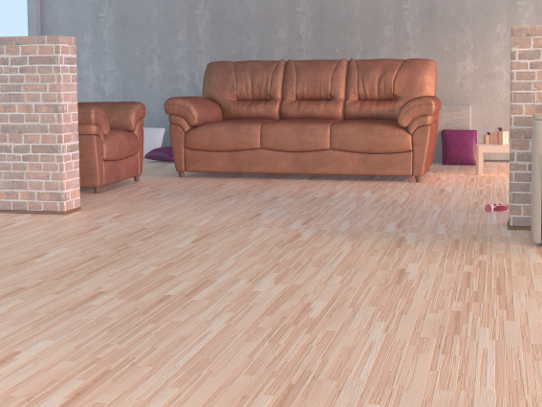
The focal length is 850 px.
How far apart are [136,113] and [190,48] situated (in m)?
2.22

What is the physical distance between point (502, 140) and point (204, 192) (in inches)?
103

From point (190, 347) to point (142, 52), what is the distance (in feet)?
21.4

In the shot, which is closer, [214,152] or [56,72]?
[56,72]

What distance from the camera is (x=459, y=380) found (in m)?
2.26

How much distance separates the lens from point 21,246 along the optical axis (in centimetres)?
414

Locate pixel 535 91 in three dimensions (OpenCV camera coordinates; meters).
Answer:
(1.36, -0.57, 4.30)

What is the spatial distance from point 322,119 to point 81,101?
3119mm

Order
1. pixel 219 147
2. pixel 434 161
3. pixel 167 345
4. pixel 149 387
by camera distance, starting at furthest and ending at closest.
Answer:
pixel 434 161 > pixel 219 147 > pixel 167 345 > pixel 149 387

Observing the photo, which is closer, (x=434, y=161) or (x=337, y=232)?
(x=337, y=232)

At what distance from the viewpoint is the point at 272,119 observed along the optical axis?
727cm

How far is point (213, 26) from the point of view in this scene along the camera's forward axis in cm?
847

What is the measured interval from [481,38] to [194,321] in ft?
19.0

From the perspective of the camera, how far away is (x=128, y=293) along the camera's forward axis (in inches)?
127

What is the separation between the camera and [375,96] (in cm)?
713

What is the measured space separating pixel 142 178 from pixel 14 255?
299 cm

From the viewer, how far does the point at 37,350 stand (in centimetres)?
257

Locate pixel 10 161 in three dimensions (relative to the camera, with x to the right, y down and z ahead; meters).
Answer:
(-1.57, -0.26, 5.13)

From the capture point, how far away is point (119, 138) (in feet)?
20.5

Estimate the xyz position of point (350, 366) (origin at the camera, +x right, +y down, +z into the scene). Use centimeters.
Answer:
(22, 45, 238)

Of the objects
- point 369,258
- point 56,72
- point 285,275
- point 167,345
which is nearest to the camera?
point 167,345

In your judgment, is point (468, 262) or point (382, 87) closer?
point (468, 262)

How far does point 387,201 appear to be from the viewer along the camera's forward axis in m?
5.48
